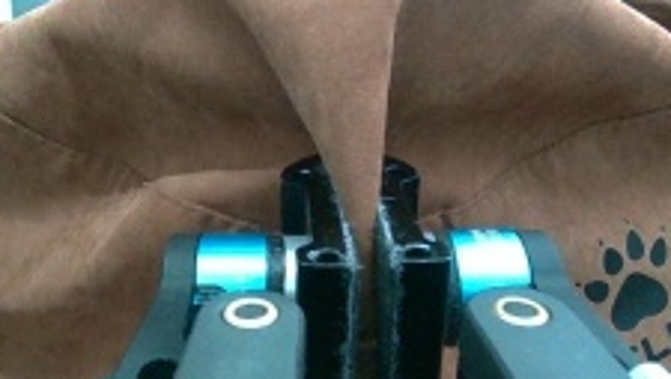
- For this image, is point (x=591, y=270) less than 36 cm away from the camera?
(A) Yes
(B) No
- A
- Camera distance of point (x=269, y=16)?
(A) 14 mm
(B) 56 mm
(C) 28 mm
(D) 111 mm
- D
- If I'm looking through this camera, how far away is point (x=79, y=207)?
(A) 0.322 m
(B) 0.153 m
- B
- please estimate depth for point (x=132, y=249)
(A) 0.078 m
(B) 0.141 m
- B
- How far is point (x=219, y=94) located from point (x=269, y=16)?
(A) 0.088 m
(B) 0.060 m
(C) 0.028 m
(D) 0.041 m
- C
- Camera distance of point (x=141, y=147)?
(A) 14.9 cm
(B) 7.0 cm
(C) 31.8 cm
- A
